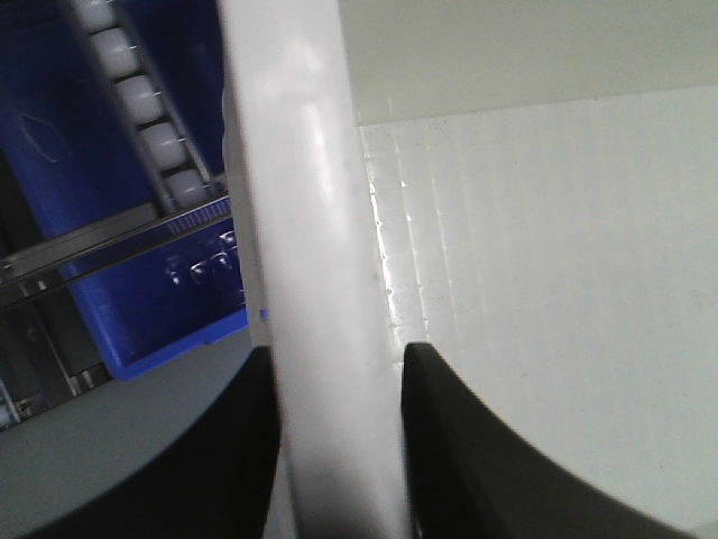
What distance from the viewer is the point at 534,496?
0.220 ft

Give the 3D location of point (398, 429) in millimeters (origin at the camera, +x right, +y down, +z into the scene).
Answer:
(8, 29, 89)

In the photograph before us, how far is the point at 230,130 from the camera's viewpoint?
0.307 feet

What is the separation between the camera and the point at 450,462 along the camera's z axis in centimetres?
8.2

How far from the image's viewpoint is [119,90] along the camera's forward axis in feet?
1.417

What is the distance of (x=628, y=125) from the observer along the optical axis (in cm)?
32.6

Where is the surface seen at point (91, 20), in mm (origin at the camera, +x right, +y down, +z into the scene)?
(-198, -176, 434)

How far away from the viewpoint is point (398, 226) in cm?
29.5

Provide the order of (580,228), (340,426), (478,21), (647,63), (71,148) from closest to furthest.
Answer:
1. (340,426)
2. (478,21)
3. (647,63)
4. (580,228)
5. (71,148)

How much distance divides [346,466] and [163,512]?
0.097 feet

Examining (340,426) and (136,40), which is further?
(136,40)

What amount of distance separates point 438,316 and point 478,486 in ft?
0.755

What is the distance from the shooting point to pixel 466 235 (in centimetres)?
30.3

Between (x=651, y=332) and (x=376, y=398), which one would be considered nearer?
(x=376, y=398)

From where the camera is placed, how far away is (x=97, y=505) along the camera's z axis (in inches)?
2.50

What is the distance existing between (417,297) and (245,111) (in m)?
0.222

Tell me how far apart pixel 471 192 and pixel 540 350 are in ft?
0.312

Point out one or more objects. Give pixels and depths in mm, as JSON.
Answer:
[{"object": "roller track", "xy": [125, 79], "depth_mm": 433}]
